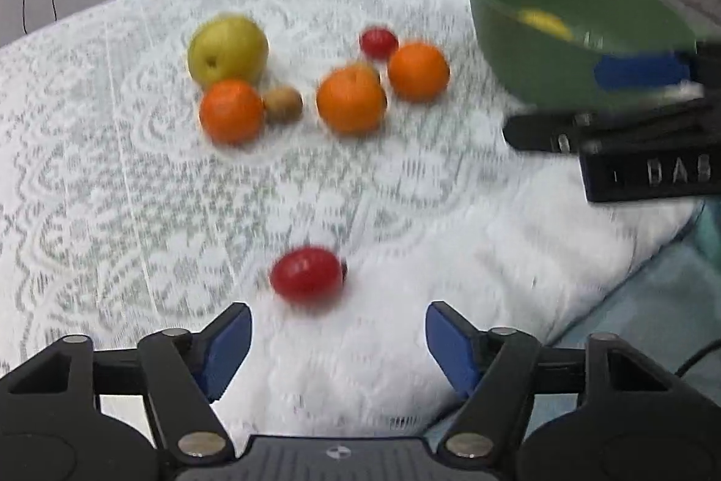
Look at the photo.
Q: Pulling a string tight with the red tomato at 377,41 as the anchor and the orange at 231,108 as the far end, which way does it stretch in the image, left or right?
A: Left.
Q: So that the arms' paths don't cross, which object should the right-hand arm in the image handle, the orange at 231,108 or the red tomato at 377,41?
A: The red tomato.
Q: Suppose a haze effect is added that grows stronger toward the top of the picture; which of the orange at 231,108 or the red fruit at 306,276 looks hazier?
A: The orange.
